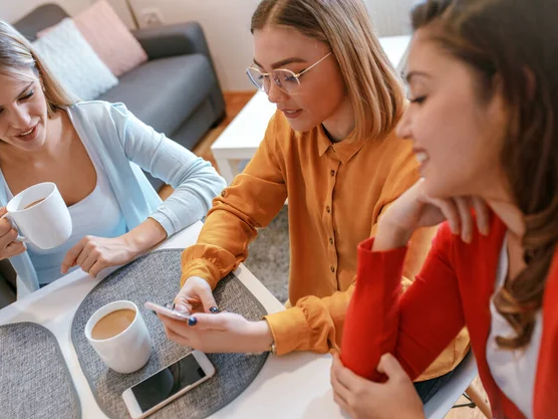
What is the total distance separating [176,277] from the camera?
0.97 metres

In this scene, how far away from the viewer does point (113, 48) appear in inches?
121

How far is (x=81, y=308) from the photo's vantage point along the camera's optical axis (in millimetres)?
950

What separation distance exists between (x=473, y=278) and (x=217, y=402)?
0.43 m

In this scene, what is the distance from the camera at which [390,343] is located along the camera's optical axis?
76 centimetres

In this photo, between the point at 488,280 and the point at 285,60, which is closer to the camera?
the point at 488,280

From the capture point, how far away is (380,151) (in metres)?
0.93

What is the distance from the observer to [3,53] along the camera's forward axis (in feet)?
3.47

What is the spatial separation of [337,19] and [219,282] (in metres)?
0.55

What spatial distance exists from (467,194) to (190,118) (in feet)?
8.89

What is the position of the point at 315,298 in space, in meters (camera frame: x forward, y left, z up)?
(0.84, -0.07, -0.16)

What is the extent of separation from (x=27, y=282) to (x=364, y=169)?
3.01 feet

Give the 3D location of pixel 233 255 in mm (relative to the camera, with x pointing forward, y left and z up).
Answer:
(982, 95, -96)

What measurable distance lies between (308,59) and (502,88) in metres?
0.46

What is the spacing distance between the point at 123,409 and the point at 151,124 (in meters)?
2.07

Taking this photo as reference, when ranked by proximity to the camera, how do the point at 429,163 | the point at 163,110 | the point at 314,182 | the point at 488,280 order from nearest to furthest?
the point at 429,163 < the point at 488,280 < the point at 314,182 < the point at 163,110

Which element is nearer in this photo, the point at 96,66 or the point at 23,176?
the point at 23,176

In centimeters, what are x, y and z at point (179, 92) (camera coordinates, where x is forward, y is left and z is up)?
(285, 61, 71)

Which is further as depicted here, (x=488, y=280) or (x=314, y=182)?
(x=314, y=182)

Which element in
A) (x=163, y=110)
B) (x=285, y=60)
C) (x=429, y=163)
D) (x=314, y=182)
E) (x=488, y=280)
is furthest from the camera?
(x=163, y=110)

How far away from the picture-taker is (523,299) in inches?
23.2

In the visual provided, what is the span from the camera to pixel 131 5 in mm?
3747

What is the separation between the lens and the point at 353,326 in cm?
75
